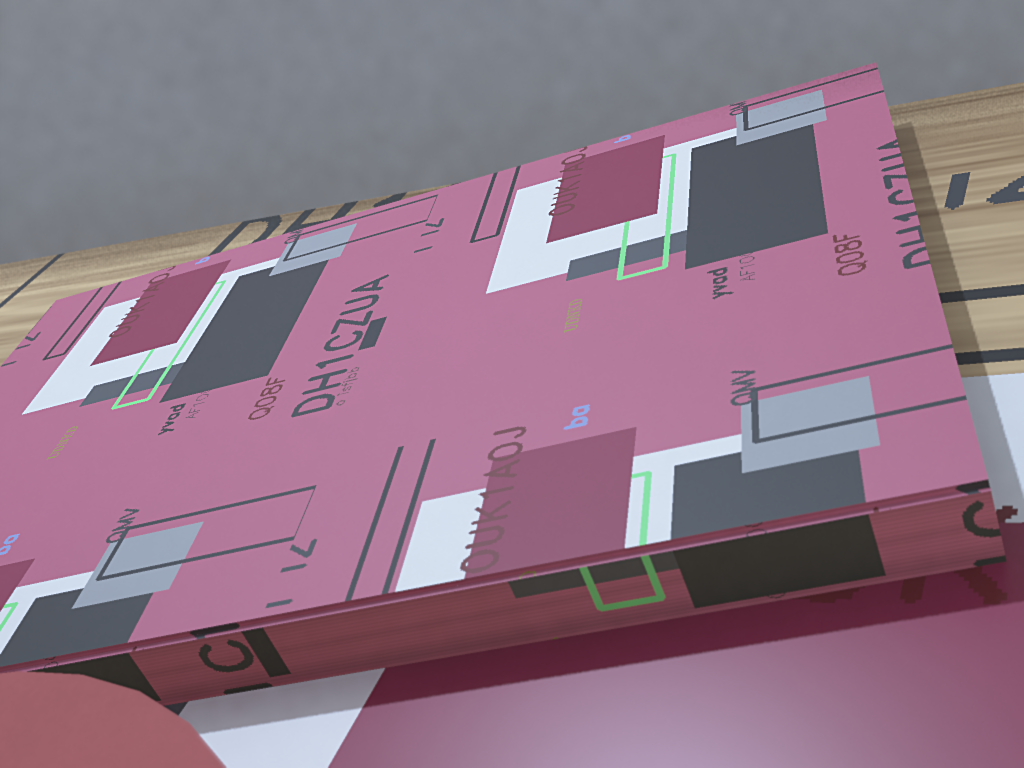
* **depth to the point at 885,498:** 15.8 centimetres
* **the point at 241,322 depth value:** 27.6 centimetres
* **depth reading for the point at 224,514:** 21.2 centimetres
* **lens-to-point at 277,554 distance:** 19.6 centimetres
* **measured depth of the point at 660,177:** 26.1 centimetres
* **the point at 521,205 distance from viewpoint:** 27.5 centimetres
